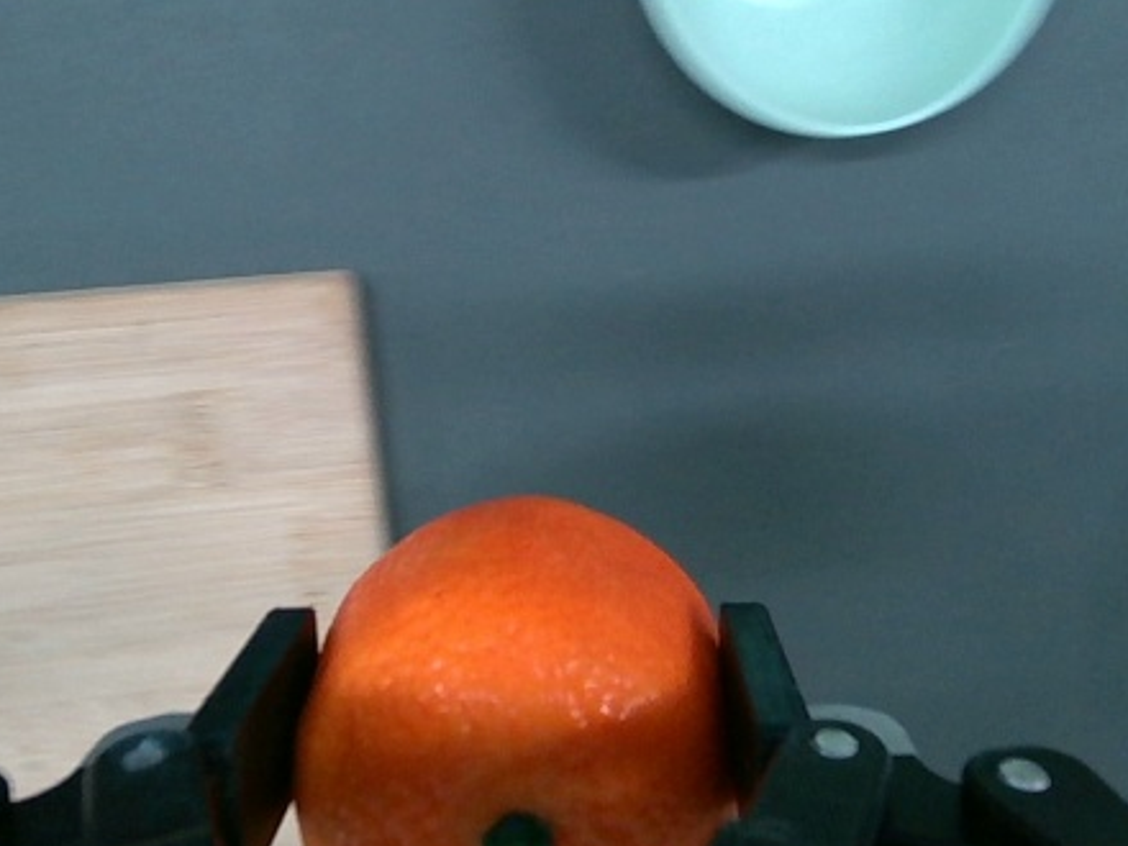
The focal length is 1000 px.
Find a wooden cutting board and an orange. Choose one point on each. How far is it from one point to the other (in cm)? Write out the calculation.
Wooden cutting board: pixel (37, 508), depth ≈ 34.0 cm
Orange: pixel (514, 754), depth ≈ 13.0 cm
Difference across the image ≈ 17.9 cm
Depth difference = 34.0 − 13.0 = 21.0 cm
Straight-line distance = √(difference across the image² + depth difference²) = √(17.9² + 21.0²) = 27.6 cm
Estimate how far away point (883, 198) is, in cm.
37.2
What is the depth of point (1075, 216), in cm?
38.5
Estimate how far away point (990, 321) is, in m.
0.390
